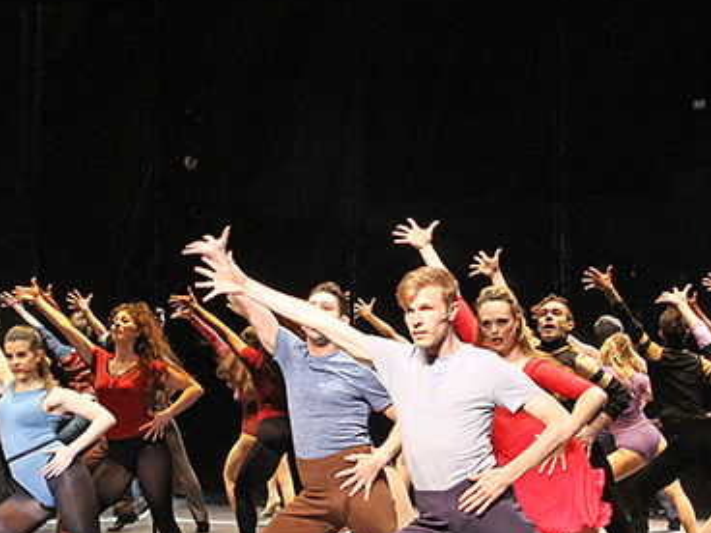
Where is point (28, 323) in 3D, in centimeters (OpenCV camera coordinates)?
(-198, 34, 966)

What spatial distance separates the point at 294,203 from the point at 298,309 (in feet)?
14.4

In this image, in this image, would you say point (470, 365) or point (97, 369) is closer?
point (470, 365)

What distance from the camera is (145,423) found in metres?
9.15

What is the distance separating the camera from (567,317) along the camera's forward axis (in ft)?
28.5

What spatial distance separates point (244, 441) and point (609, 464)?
7.49 feet

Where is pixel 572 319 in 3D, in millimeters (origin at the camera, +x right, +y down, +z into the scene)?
(1293, 317, 9525)

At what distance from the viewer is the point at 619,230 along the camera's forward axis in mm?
9594

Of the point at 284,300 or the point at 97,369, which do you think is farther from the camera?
the point at 97,369

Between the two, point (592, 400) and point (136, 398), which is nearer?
point (592, 400)

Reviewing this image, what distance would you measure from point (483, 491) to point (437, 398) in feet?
1.14

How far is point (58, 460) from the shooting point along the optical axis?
7.28 metres

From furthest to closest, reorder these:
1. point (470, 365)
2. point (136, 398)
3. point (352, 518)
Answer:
point (136, 398) > point (352, 518) > point (470, 365)

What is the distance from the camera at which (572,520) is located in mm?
6783

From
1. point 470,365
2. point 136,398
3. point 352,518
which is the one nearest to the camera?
point 470,365

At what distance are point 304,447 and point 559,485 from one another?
114cm

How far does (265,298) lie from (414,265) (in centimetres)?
428

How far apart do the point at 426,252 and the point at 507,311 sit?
1.90 feet

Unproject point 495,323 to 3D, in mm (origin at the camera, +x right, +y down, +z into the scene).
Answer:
(598, 244, 6835)

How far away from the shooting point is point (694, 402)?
917cm

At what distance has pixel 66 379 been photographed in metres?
9.88

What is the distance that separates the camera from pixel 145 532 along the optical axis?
9943mm

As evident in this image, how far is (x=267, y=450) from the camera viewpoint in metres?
9.68
